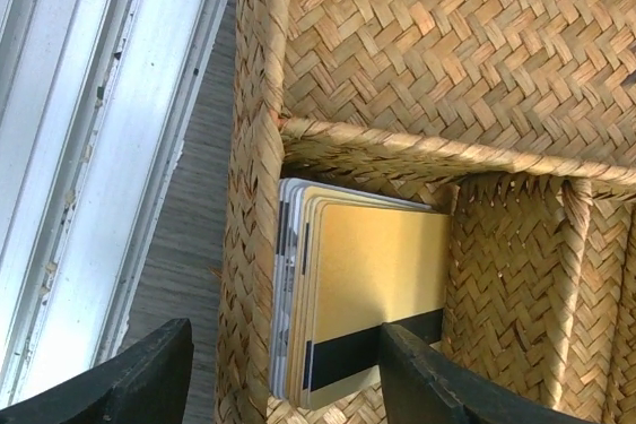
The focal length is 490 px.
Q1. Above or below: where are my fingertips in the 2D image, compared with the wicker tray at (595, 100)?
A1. below

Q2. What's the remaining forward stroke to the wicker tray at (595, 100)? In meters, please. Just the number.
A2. 0.085

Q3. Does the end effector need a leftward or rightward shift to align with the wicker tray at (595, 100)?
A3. right

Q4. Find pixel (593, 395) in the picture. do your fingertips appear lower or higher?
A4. higher

